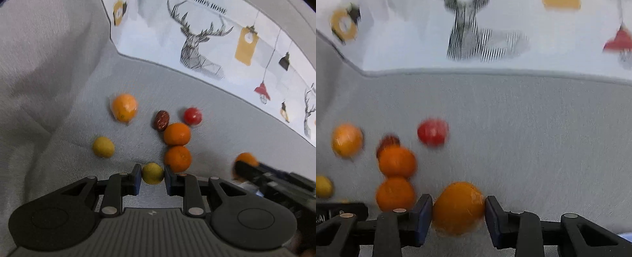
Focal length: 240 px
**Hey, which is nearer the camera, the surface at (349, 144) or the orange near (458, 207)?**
The orange near (458, 207)

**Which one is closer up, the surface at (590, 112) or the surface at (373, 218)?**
The surface at (373, 218)

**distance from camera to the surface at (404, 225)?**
Approx. 9.4 centimeters

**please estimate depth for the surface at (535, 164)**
Approx. 23.0 centimeters

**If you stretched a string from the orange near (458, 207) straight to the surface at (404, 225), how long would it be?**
Approx. 4.4 centimeters

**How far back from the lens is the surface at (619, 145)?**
Approx. 22.5 centimeters

